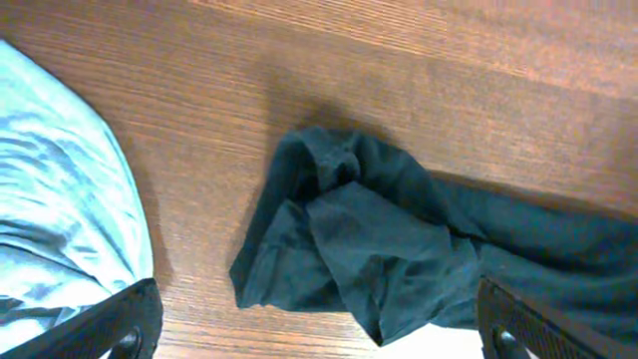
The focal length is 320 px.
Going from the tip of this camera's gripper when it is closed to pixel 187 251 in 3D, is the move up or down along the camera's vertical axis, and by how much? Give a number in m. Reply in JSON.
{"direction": "down", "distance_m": 0.023}

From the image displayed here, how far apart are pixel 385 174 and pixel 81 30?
0.251 meters

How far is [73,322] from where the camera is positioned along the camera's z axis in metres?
0.067

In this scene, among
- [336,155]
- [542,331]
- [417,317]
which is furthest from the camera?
[417,317]

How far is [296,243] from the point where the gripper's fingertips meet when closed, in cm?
15.3

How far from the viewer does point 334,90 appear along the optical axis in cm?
25.3

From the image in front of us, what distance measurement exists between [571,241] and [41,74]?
1.453 feet

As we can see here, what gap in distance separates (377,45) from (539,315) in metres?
0.227

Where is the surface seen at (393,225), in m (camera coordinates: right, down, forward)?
(0.051, 0.032, 0.225)

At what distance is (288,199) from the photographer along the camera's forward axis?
24.6 centimetres

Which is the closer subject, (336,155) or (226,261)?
(336,155)

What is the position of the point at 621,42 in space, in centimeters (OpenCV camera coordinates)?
(24.8, -11.3, 26.4)

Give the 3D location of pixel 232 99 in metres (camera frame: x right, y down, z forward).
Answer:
(-0.067, -0.062, 0.248)

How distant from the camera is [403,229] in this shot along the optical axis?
0.736 ft

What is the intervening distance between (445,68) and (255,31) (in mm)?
151

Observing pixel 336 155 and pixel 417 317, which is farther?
pixel 417 317

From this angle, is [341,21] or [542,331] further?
[341,21]

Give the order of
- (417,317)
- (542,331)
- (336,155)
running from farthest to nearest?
(417,317) > (336,155) > (542,331)

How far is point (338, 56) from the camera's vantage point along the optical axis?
0.822 feet

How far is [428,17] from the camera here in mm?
252

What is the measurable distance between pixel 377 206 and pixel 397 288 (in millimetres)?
70

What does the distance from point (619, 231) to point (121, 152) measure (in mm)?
417

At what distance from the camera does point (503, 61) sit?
259 mm

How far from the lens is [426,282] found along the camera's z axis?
248mm

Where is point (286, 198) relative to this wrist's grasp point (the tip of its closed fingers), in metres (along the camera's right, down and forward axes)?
(-0.024, -0.019, 0.152)

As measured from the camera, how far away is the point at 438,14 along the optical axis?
0.253 metres

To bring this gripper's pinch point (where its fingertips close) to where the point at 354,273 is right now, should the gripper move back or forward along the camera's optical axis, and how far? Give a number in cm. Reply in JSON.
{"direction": "forward", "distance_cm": 14.9}
